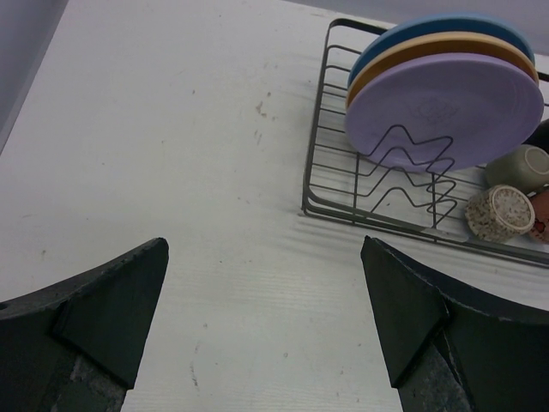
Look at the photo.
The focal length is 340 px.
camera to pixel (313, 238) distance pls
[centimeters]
41.6 centimeters.

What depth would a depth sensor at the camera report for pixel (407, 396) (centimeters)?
10.5 centimeters.

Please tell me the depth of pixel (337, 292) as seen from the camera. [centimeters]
39.7 centimeters.

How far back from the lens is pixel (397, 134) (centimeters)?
40.3 centimeters.

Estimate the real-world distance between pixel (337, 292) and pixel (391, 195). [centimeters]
15.6 centimeters.

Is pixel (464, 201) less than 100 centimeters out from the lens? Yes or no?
Yes.

